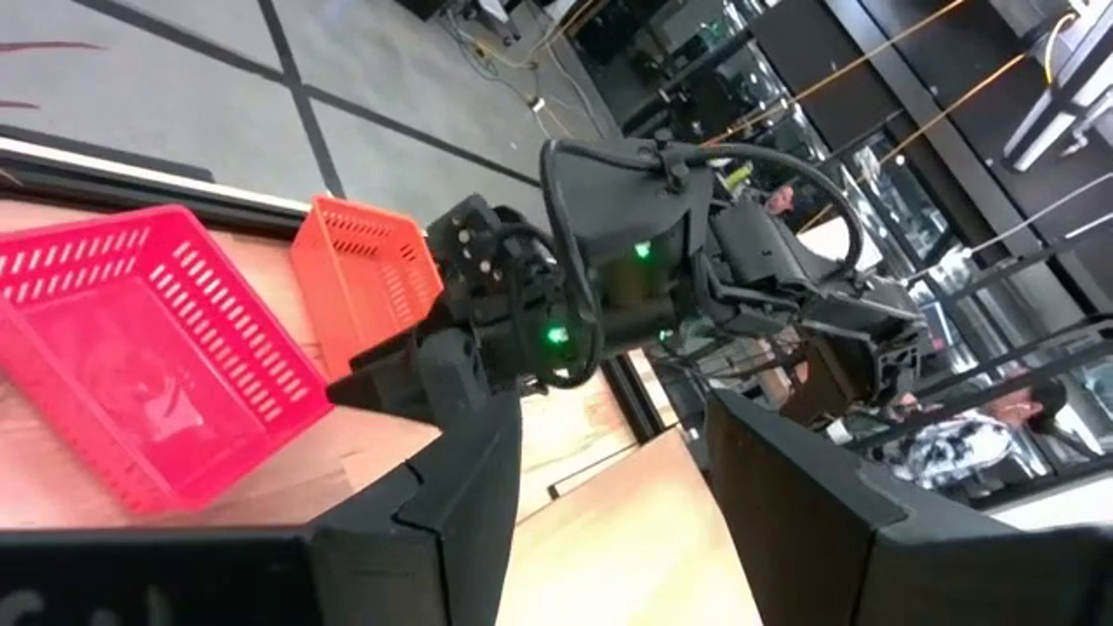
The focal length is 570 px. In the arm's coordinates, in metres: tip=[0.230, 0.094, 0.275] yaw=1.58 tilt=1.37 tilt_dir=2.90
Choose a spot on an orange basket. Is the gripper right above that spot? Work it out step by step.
Orange basket: pixel (366, 268)
Spot straight below the gripper: below the image
Gap right in the image ≈ 0.035 m
Gap up in the image ≈ 0.355 m
Image right, in the arm's axes = (cos(yaw), sin(yaw)) = (cos(1.58), sin(1.58)) = (-0.009, 1.000)
Image up, in the arm's axes = (-sin(yaw), cos(yaw)) = (-1.000, -0.009)
Move = gap right × image right + gap up × image up = 0.035 × (-0.009, 1.000) + 0.355 × (-1.000, -0.009) = (-0.355, 0.032) m
Target = tip + move = (0.230, 0.094) + (-0.355, 0.032) = (-0.125, 0.126) m
Distance to move = √((-0.355)² + 0.032²) = 0.356 m
Lined up (within 0.02 m)? 0.356 ≥ 0.02, so no
